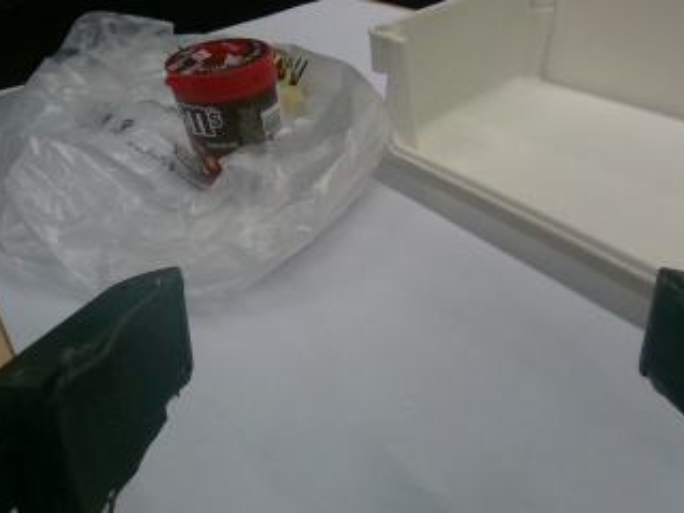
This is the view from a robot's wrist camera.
sensor-to-white tray at (605, 161) distance: 28.9cm
sensor-to-bag at (135, 182) distance: 26.3cm
sensor-to-spot at pixel (650, 99) distance: 32.6cm
